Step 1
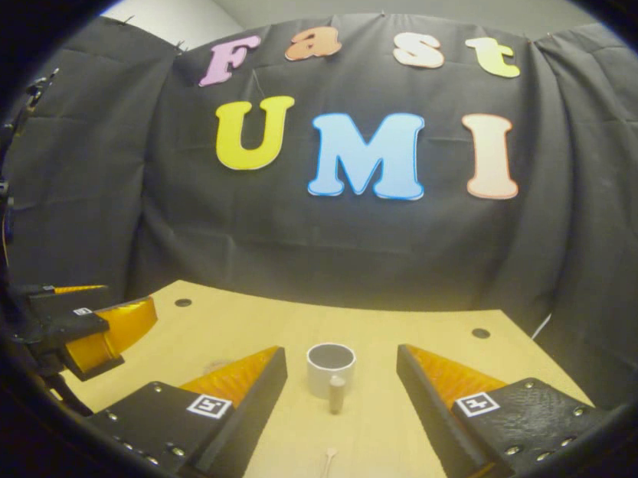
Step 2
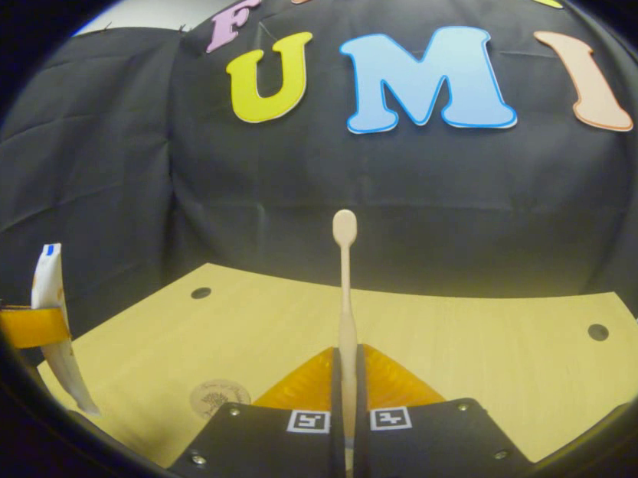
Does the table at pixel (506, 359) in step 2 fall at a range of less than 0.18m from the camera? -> No.
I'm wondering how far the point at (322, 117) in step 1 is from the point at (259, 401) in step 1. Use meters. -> 0.823m.
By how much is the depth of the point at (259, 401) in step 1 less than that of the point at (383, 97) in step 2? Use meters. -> 0.335m.
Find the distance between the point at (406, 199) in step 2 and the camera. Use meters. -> 0.468m.
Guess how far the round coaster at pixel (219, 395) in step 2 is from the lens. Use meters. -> 0.250m.
